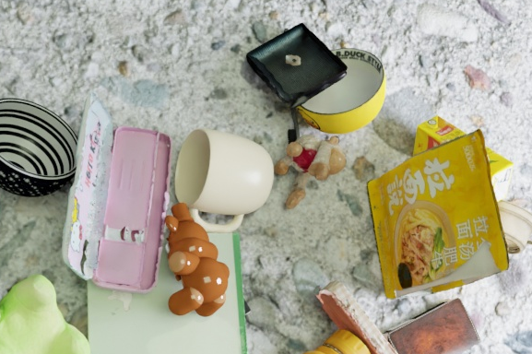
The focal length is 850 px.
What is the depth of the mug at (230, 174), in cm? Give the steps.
Endpoints: (222, 131), (222, 233)
Real size ≈ 12.1 cm
Size in the image = 233 - 131 = 102 px
Distance = focal length * real size / size in the image = 850 * 12.1 / 102 = 100.8 cm
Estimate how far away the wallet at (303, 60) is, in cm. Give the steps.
Endpoints: (266, 85), (327, 46)
Real size ≈ 9.0 cm
Size in the image = sqrt((327 - 266)^2 + (85 - 46)^2) = 72 px
Distance = focal length * real size / size in the image = 850 * 9.0 / 72 = 106.2 cm
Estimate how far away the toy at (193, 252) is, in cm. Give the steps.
Endpoints: (181, 202), (186, 314)
Real size ≈ 12.6 cm
Size in the image = sqrt((186 - 181)^2 + (314 - 202)^2) = 112 px
Distance = focal length * real size / size in the image = 850 * 12.6 / 112 = 95.6 cm
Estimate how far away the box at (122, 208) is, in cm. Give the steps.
Endpoints: (131, 127), (103, 287)
Real size ≈ 18.3 cm
Size in the image = sqrt((131 - 103)^2 + (287 - 127)^2) = 162 px
Distance = focal length * real size / size in the image = 850 * 18.3 / 162 = 96.0 cm
